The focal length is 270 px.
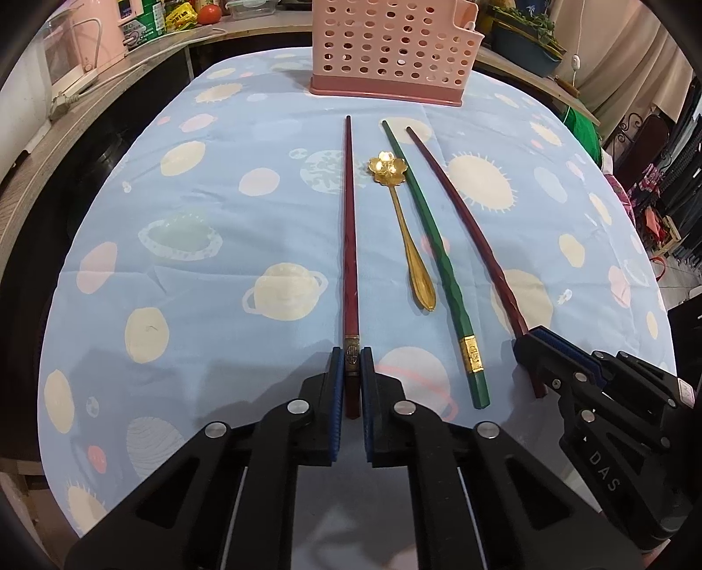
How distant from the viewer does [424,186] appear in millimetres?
184

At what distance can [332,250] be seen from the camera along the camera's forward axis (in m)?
0.154

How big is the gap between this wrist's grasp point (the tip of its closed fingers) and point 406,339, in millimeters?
30

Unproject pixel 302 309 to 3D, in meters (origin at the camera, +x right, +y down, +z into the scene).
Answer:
(-0.026, 0.013, 0.137)

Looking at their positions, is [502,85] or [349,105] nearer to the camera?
[349,105]

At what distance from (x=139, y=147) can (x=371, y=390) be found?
1.025ft

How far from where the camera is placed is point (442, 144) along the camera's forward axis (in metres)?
0.211

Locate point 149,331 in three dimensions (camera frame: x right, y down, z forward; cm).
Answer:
(-11.6, 2.7, 12.1)

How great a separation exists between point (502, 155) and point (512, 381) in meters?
0.213

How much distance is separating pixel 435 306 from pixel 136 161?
294mm

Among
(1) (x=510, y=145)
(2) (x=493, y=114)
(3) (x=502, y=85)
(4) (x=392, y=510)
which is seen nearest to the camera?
(4) (x=392, y=510)

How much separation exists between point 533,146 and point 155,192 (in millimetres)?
398

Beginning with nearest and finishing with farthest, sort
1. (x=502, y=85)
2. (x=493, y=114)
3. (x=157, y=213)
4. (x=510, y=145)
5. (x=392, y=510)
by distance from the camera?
(x=392, y=510), (x=157, y=213), (x=510, y=145), (x=493, y=114), (x=502, y=85)

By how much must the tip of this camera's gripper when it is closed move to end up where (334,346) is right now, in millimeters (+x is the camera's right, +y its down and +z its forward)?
(-8, -4, 0)

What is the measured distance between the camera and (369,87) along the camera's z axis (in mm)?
238

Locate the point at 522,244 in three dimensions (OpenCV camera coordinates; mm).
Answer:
(127, -30, 170)

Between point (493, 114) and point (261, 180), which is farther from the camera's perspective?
point (493, 114)

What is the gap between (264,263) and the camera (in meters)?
0.146

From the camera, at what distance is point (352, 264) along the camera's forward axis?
0.149 metres

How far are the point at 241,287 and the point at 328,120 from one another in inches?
6.87

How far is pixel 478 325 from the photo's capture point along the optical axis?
0.141 meters

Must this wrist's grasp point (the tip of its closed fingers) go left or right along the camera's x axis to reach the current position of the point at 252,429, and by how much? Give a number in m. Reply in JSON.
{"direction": "left", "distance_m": 0.031}

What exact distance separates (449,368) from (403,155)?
0.161 m

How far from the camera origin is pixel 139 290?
5.13 inches

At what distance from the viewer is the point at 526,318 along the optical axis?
0.145m

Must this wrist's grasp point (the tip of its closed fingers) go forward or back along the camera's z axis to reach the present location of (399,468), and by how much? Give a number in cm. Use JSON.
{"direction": "back", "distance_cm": 2.5}

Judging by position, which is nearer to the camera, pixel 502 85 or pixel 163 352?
pixel 163 352
